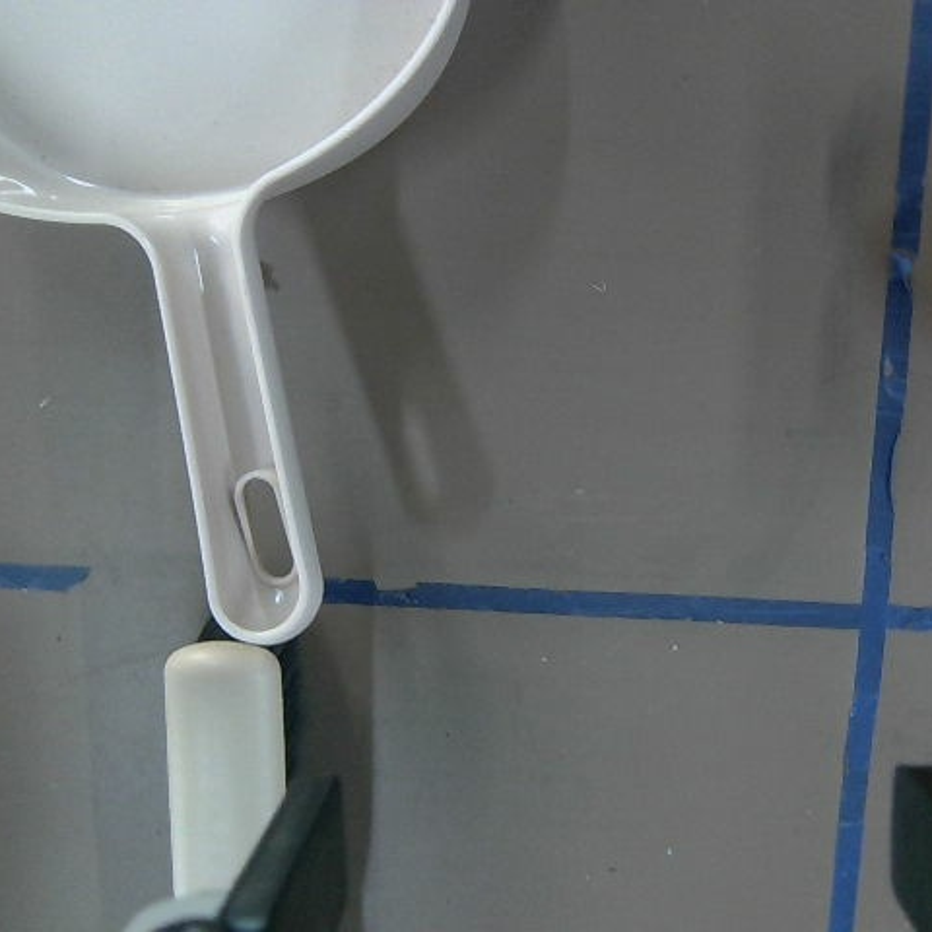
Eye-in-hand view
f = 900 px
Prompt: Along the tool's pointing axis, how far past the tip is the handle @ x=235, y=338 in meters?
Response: 0.114 meters

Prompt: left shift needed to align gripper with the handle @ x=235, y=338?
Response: Yes

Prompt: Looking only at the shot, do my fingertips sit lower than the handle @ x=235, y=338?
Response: Yes

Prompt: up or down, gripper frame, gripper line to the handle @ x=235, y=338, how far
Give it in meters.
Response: 0.086 meters up

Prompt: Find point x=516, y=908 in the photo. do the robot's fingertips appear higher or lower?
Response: Higher

